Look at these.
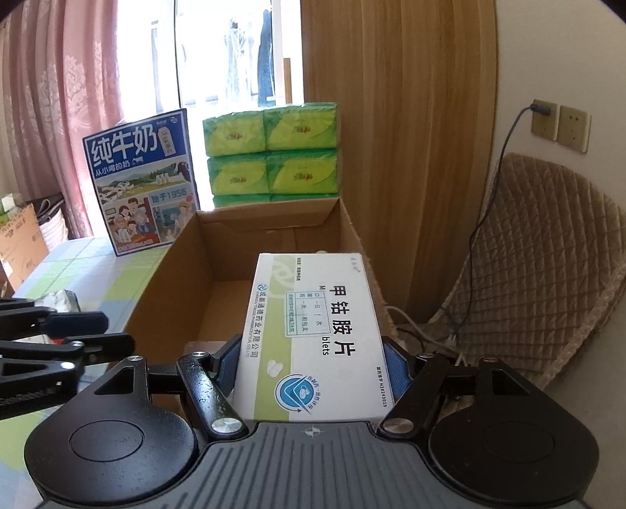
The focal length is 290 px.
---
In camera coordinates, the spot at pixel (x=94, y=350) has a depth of 13.4 centimetres.
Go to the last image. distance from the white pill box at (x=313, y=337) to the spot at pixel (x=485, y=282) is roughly 67.2 centimetres
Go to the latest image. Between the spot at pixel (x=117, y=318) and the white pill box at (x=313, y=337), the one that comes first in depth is the white pill box at (x=313, y=337).
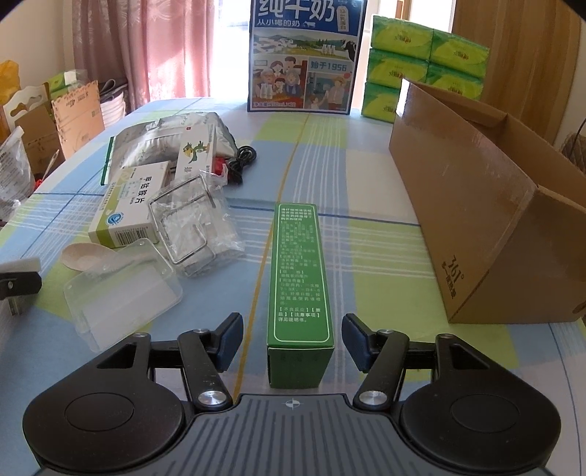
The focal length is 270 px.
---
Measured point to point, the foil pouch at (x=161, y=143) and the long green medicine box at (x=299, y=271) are 28.3 centimetres apart.
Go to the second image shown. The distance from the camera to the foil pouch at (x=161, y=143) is 30.3 centimetres.
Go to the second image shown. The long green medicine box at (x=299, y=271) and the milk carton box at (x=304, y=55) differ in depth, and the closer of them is the long green medicine box.
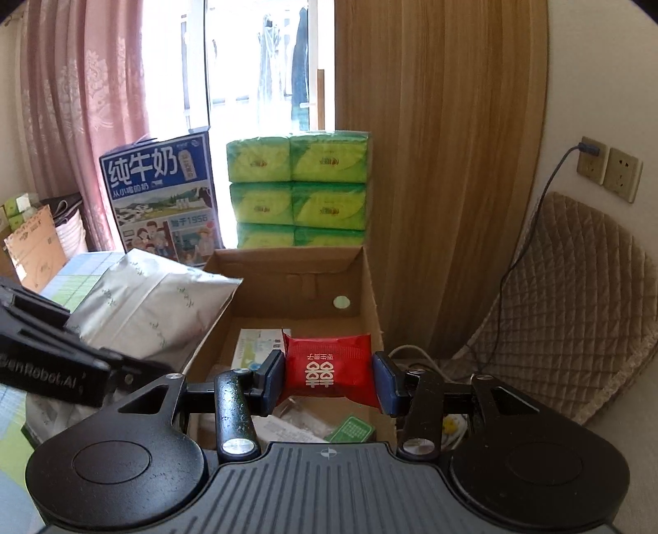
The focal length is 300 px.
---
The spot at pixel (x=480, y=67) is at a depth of 46.6 centimetres.
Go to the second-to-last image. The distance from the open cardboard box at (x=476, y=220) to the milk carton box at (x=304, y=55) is 47.0 centimetres.
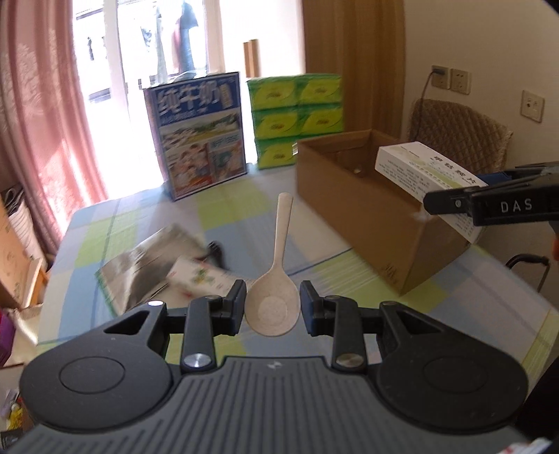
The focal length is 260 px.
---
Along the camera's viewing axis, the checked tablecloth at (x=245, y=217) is 53.0 centimetres out.
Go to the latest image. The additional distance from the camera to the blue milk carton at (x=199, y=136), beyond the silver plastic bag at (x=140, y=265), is 21.5 centimetres.
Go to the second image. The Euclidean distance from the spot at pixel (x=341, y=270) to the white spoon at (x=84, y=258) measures 23.3 centimetres.
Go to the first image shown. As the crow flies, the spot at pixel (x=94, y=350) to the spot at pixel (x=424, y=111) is 72.1 centimetres.
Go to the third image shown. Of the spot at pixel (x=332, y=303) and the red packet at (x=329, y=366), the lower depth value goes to the red packet at (x=329, y=366).
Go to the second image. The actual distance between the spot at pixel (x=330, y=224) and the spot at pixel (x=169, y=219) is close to 15.3 centimetres.
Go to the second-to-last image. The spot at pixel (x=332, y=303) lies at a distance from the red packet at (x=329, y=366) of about 33.2 centimetres.
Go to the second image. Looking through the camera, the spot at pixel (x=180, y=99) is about 59.6 centimetres away.
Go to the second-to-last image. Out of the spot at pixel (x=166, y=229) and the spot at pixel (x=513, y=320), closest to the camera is the spot at pixel (x=166, y=229).
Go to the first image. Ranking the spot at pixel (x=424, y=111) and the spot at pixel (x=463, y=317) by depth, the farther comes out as the spot at pixel (x=463, y=317).
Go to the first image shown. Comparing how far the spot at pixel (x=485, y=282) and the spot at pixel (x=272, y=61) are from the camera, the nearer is the spot at pixel (x=485, y=282).
